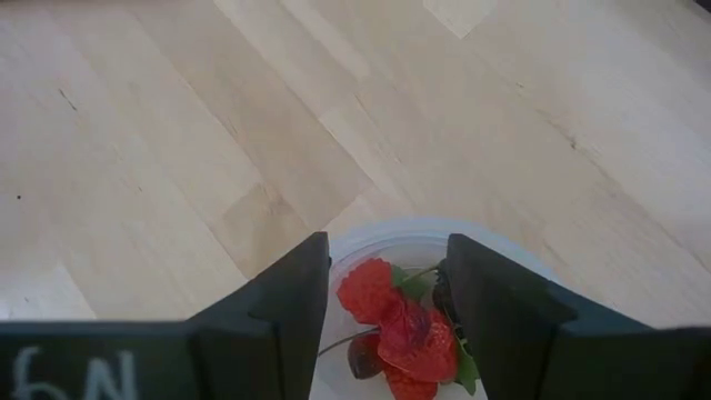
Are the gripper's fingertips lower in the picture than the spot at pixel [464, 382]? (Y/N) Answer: N.
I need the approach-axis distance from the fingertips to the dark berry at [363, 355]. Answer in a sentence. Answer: Counting only the direction the gripper points, the dark berry at [363, 355] is ahead of the jaw tips by 4.3 cm.
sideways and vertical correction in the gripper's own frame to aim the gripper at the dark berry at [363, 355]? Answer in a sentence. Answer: To line the gripper up with the dark berry at [363, 355] in its own frame, it should move 0.6 cm to the left and 7.9 cm down.
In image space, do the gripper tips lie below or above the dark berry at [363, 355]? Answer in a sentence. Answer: In the image, the gripper tips are above the dark berry at [363, 355].
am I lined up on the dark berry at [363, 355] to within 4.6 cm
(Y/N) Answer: N
